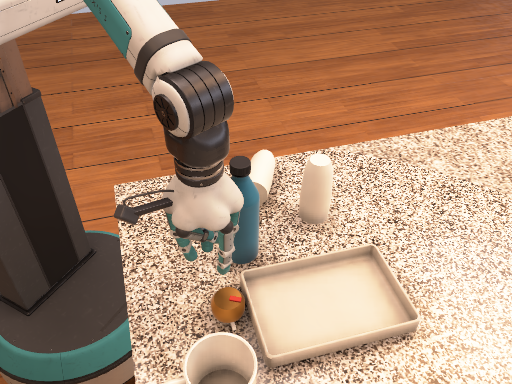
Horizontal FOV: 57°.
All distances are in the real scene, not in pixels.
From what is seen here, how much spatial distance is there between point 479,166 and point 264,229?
0.506m

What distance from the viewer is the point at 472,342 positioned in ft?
2.294

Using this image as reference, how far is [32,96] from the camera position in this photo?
125.0 centimetres

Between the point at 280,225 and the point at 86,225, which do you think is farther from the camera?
the point at 86,225

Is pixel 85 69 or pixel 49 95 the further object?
pixel 85 69

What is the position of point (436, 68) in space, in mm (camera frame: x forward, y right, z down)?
(3387, 1297, -888)

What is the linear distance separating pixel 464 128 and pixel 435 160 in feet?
0.544

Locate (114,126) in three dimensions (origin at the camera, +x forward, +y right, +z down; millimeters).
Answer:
(2782, -835, -387)

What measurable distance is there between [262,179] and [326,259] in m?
0.199

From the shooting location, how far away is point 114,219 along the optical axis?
86.57 inches

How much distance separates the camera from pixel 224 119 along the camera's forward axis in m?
0.522

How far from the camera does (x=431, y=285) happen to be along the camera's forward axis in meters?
0.777

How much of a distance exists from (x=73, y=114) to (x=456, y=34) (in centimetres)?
302.6

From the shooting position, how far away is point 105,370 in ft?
4.759

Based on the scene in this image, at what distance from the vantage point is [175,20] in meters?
3.999

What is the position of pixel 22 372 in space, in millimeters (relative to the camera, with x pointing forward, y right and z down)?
(1414, -701, 542)

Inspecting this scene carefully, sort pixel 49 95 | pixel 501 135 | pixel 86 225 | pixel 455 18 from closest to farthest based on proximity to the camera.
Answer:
pixel 501 135
pixel 86 225
pixel 49 95
pixel 455 18

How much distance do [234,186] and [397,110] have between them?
8.451ft

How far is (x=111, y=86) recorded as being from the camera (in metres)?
3.139

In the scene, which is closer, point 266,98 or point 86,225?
point 86,225

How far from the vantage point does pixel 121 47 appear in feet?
1.706

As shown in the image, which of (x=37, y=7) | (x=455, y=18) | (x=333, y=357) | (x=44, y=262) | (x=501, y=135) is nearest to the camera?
(x=333, y=357)

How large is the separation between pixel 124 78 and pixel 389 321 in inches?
114.37
